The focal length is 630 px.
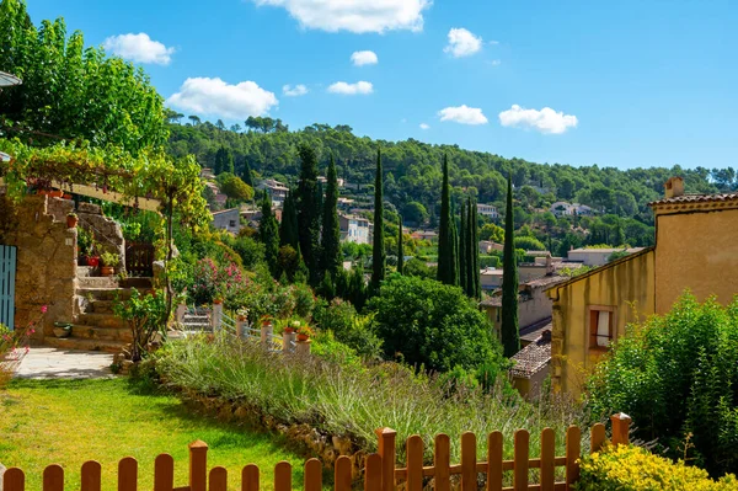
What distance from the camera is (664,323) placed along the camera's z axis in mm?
5863

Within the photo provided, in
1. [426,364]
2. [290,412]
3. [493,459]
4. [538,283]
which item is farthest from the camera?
[538,283]

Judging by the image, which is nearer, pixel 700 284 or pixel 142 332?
pixel 142 332

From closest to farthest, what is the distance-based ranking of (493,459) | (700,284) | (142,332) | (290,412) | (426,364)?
(493,459)
(290,412)
(142,332)
(700,284)
(426,364)

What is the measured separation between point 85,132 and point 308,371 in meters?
14.4

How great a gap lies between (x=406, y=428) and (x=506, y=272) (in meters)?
30.6

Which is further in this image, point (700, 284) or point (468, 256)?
point (468, 256)

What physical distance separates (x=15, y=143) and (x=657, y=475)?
44.9 feet

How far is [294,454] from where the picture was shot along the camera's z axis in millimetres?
6160

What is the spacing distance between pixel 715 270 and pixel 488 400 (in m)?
8.37

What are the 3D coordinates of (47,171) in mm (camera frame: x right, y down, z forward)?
(-5937, -1362, 11688)

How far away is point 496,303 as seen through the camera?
4253cm

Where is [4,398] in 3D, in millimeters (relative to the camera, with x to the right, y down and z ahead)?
(-4475, 1872, 7770)

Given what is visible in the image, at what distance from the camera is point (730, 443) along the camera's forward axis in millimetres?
4598

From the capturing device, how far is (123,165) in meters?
11.5

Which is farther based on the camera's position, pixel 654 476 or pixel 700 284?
pixel 700 284

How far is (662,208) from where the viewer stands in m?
12.9

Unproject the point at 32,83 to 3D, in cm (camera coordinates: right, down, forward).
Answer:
(-952, -460, 1792)

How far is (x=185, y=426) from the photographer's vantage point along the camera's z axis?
23.2ft

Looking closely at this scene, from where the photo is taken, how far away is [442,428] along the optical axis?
16.7ft

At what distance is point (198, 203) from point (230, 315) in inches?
180

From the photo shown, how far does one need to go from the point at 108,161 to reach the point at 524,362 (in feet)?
70.8

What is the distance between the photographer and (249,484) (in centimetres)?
303
